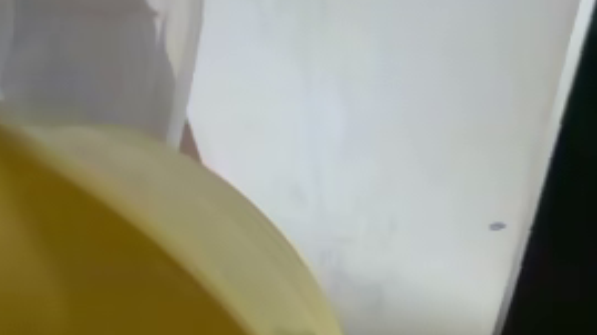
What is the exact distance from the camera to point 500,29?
0.63 m

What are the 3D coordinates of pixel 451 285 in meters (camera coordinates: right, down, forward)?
(0.214, 0.164, 0.979)

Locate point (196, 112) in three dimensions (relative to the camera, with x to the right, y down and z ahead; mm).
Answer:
(-97, -52, 728)

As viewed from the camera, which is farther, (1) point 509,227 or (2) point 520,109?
(1) point 509,227

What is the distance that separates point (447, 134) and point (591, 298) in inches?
18.49

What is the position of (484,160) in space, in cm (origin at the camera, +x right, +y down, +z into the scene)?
(20.1, -0.7, 76.5)

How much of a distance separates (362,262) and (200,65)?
383 millimetres

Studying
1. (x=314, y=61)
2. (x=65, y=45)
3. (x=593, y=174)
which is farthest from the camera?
(x=593, y=174)

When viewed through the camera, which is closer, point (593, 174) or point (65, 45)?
point (65, 45)

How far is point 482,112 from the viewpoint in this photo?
70.6 centimetres

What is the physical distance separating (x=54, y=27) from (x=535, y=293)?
851 millimetres

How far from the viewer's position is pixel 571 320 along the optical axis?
1.08m

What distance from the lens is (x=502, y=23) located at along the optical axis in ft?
2.03

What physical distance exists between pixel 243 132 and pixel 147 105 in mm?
428

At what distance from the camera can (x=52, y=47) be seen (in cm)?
34.3

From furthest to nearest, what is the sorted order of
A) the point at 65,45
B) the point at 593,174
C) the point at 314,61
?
the point at 593,174
the point at 314,61
the point at 65,45

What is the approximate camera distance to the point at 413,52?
0.65m

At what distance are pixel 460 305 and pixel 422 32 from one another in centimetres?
52.2

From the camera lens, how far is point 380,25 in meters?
0.63

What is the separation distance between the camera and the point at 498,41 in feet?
2.08

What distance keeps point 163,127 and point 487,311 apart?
837 millimetres

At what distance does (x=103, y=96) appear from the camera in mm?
326
